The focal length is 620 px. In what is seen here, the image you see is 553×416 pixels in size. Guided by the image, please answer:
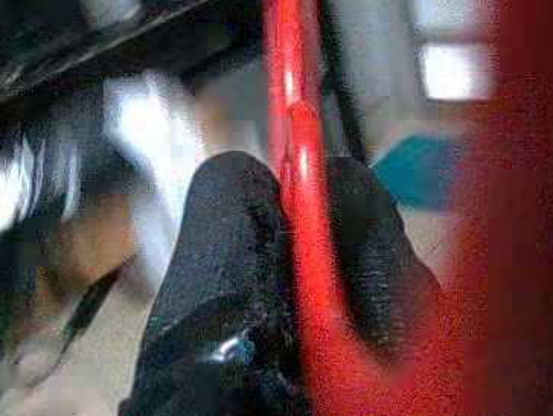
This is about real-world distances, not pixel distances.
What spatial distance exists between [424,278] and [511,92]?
0.081 feet

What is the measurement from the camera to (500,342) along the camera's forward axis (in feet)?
0.220

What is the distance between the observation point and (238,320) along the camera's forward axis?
0.065 meters

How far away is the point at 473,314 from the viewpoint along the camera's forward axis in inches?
2.65

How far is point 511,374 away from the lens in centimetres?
6.7

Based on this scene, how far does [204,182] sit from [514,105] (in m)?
0.039

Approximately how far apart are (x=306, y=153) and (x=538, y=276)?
0.033m

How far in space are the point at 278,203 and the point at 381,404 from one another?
2.6 cm

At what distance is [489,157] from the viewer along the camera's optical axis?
6.3 centimetres

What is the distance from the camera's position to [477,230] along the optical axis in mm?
65

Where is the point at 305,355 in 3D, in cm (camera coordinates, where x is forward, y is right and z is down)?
(7.1, 0.3, 1.6)

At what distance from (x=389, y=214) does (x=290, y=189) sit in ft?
0.042

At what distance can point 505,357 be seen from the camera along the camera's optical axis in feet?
0.220

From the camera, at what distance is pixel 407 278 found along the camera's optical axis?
0.073m

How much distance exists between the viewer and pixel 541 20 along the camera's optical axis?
0.062 m

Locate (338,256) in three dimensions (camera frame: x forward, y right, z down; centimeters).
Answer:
(7.4, 0.7, 0.6)

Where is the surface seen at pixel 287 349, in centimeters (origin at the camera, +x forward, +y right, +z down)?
(6.9, 0.1, 1.5)
